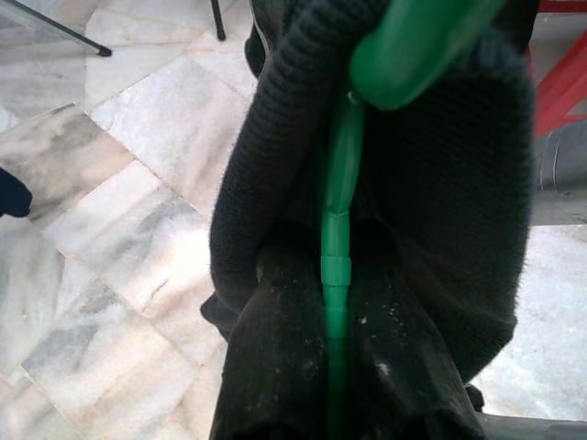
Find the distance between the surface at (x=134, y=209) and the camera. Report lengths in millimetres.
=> about 866 mm
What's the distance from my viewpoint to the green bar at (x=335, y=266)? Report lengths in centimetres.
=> about 6.9 cm
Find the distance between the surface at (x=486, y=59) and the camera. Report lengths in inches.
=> about 2.4 in
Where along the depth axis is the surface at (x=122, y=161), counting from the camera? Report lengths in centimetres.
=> about 90.2 cm
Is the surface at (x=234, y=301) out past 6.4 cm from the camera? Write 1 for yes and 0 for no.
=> 1
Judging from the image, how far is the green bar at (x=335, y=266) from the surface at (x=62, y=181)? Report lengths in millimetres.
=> about 1018 mm
